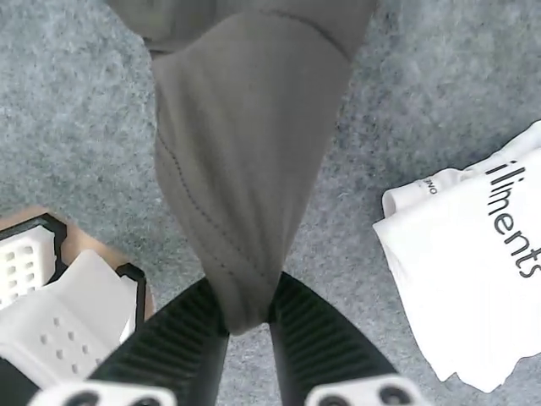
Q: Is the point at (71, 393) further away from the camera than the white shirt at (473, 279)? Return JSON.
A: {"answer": false}
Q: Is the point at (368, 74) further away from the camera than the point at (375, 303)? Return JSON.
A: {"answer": false}
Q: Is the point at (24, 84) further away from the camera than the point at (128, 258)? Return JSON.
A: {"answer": false}
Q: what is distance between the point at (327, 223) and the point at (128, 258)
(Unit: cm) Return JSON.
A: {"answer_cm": 12.1}
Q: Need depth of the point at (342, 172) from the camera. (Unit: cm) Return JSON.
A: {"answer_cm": 21.9}
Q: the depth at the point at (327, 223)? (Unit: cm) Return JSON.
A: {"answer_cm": 23.1}
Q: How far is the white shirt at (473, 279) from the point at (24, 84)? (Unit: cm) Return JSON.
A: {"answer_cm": 26.0}
